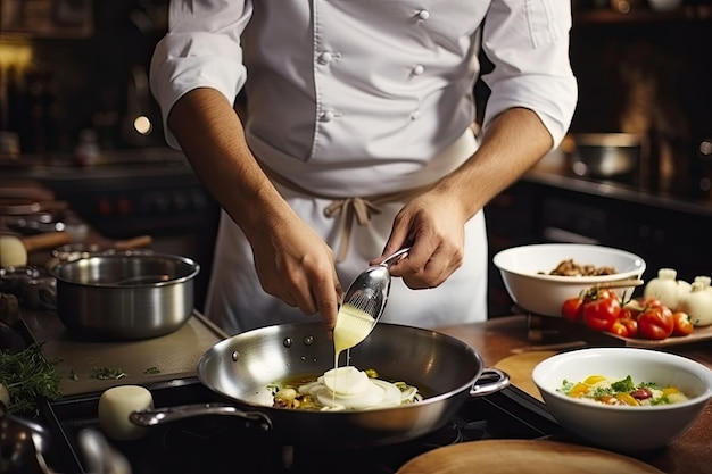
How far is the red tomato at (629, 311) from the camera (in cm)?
145.7
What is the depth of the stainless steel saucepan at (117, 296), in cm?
142.4
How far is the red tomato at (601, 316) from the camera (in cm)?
142.6
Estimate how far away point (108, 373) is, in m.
1.287
